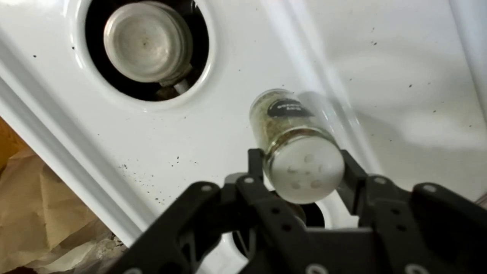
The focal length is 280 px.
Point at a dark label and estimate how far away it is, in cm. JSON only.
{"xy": [286, 107], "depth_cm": 18.0}
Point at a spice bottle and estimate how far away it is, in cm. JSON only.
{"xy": [303, 159], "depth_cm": 14.4}
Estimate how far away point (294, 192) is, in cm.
15.0
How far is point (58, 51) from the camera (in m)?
0.236
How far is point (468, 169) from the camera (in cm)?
25.9
